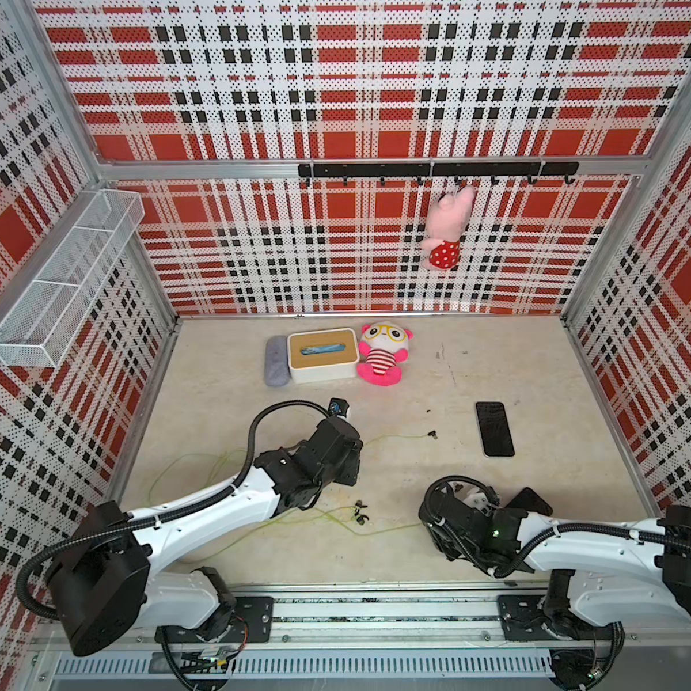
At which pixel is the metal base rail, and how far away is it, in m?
(273, 634), 0.738 m
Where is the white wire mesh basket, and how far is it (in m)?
(38, 334), 0.693 m
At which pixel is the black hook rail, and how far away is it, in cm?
(341, 171), 90.1 cm
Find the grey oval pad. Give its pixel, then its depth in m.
(277, 373), 1.068 m
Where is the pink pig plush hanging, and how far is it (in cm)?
(448, 215), 92.7 cm
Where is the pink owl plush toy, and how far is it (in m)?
(384, 345), 1.081 m
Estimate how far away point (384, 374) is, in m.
1.043
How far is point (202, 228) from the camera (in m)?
1.048
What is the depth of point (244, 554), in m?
0.827
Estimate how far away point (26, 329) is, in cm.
68.9
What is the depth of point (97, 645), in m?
0.426
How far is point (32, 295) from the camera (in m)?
0.699
